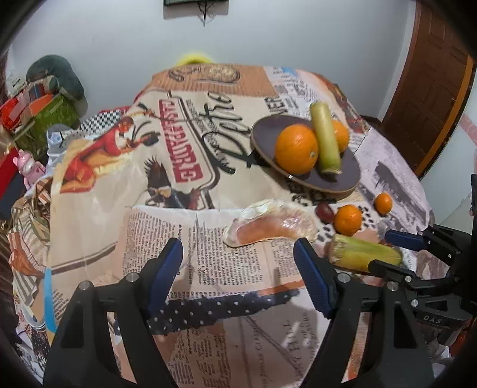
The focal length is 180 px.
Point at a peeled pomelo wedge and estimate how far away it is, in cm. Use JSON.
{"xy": [269, 218], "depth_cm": 19.3}
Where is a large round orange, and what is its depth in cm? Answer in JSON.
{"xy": [297, 143], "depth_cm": 20.2}
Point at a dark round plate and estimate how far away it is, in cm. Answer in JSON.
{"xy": [265, 131], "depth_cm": 29.0}
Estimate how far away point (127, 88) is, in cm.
99.4
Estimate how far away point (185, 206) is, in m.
0.209
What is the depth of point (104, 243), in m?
0.176
